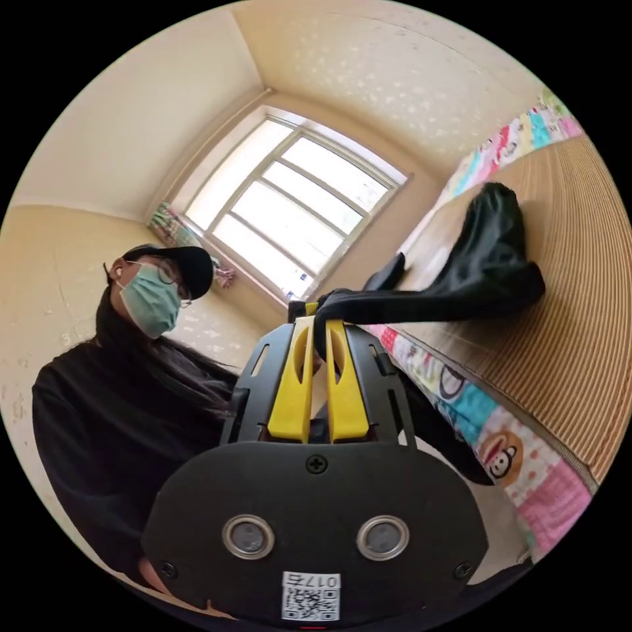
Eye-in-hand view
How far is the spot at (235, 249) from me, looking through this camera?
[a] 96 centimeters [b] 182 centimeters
b

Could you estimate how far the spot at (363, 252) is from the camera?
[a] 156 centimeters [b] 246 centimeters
a

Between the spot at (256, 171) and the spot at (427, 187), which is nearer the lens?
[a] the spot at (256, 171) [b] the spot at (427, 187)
b

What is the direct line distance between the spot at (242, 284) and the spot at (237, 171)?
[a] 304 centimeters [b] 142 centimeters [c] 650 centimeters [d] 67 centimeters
b

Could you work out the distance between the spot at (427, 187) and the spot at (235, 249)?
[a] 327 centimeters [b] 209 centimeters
b

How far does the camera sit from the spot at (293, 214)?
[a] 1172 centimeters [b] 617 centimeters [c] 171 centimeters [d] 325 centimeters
c

